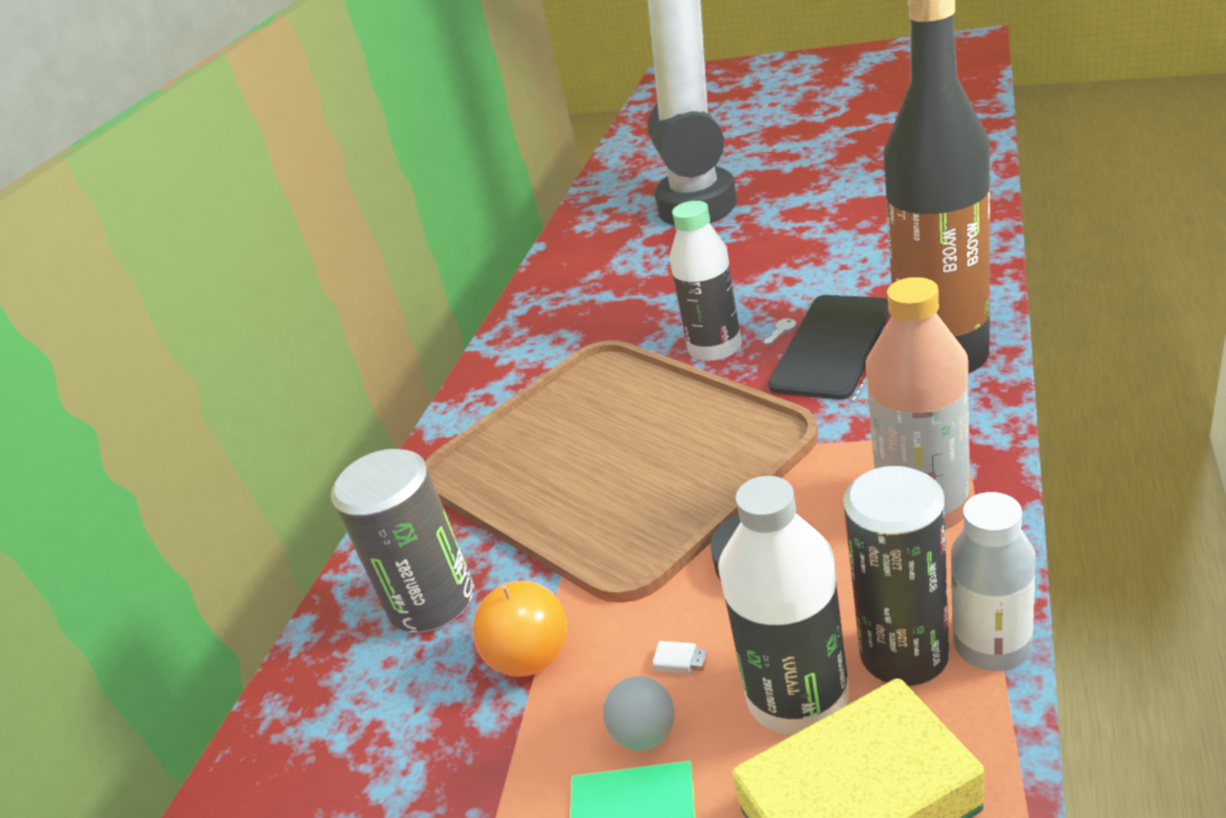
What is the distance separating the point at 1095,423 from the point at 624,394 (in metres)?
1.289

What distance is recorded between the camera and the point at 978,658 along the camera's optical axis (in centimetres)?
61.9

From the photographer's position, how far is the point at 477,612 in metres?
0.681

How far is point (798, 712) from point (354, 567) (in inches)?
15.03

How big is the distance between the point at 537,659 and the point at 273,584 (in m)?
0.445

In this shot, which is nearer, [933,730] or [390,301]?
[933,730]

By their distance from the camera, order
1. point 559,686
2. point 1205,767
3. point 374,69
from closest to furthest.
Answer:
point 559,686 → point 374,69 → point 1205,767

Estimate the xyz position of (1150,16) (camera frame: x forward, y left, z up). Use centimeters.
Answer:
(291.2, -150.1, 109.4)

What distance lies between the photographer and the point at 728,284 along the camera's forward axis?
916mm

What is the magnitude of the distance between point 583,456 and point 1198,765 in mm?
994

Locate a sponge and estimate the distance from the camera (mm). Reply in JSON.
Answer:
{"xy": [866, 765], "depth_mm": 546}

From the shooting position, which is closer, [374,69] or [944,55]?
[944,55]

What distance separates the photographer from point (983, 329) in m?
0.840

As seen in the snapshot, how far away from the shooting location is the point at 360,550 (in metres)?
0.703

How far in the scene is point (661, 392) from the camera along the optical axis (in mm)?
918

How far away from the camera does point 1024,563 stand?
57.7 centimetres

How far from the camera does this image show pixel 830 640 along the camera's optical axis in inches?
22.80

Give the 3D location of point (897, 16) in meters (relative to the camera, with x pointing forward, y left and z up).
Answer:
(3.158, -0.862, 1.187)
